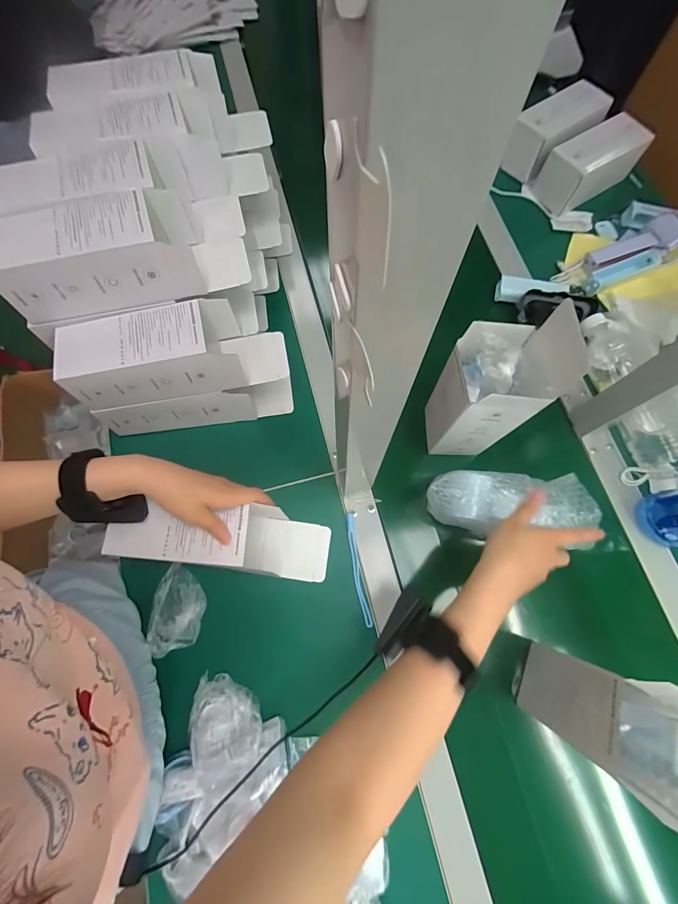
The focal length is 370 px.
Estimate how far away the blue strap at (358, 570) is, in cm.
47.1
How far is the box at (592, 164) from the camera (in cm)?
62.6
